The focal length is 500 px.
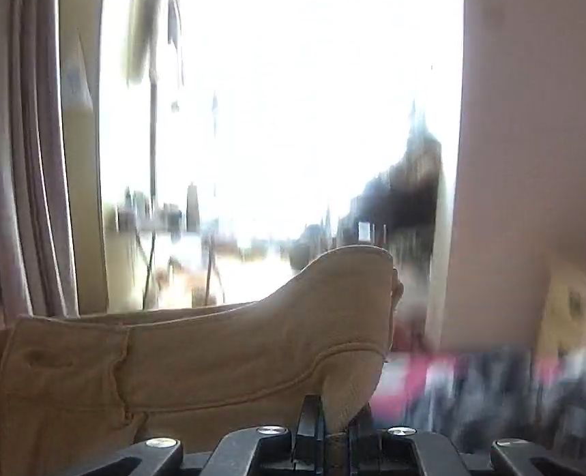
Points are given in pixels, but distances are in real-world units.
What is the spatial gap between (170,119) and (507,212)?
196.8 cm

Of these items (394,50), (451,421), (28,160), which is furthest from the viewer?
(394,50)

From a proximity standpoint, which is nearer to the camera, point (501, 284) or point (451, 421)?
point (451, 421)

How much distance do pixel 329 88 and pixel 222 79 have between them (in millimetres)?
641

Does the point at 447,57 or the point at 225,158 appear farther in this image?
the point at 225,158

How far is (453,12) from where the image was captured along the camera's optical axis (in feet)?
5.666

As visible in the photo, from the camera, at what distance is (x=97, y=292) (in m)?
2.195

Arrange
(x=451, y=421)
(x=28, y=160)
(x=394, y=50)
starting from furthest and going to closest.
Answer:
1. (x=394, y=50)
2. (x=28, y=160)
3. (x=451, y=421)

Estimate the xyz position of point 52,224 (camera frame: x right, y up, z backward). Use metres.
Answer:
(-0.937, 0.066, -1.827)

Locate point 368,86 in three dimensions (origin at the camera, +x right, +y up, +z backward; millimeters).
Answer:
(425, 880, -2836)

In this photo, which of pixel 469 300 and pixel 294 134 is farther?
pixel 294 134

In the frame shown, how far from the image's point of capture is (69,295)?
1.922 metres

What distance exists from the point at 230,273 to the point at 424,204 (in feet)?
4.308

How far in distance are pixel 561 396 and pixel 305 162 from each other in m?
2.509

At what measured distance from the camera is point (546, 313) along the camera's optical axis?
1605 mm

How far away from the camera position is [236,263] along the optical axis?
3141 millimetres

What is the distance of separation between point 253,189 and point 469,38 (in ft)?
5.146

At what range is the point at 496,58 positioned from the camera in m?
1.615

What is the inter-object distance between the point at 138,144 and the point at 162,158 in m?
0.221

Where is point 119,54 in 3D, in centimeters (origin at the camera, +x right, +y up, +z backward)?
(-85.5, 90.2, -226.9)

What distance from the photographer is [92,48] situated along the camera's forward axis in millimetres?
2013

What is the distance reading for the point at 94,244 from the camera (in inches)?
84.80

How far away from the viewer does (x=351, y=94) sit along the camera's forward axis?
9.386 ft
